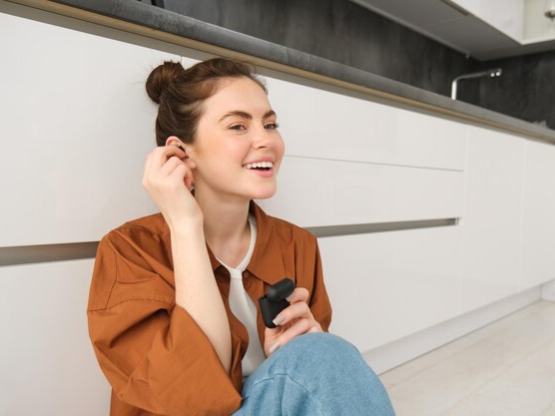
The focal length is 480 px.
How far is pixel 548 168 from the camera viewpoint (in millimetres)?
2521

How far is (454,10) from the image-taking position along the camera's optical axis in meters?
2.40

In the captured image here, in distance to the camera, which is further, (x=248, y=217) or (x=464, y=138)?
(x=464, y=138)

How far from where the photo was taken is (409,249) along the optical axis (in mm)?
1635

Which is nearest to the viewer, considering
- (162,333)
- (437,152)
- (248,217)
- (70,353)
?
(162,333)

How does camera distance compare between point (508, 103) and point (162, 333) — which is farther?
point (508, 103)

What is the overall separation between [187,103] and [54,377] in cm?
53

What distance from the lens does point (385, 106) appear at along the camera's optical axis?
1493 millimetres

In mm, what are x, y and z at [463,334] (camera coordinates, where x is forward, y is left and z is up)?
(2106, -821, -559)

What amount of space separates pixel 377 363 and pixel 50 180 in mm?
1252

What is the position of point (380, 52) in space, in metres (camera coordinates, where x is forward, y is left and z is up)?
(2.41, -0.52, 0.78)

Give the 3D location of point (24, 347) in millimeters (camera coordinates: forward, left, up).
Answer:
(803, 419, -231)

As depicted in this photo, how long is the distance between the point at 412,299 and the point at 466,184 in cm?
56

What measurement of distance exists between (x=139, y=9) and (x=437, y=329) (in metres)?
1.63

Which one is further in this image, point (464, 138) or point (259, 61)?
point (464, 138)

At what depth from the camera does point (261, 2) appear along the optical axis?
185cm

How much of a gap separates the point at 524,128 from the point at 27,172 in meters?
2.13

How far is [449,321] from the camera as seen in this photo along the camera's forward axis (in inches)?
78.5

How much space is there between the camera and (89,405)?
2.91ft

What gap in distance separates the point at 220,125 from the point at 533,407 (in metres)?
1.29

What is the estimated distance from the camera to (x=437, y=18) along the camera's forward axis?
2498mm

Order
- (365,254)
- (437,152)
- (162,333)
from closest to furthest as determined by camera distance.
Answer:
(162,333) → (365,254) → (437,152)

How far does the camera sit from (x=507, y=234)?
2217 mm
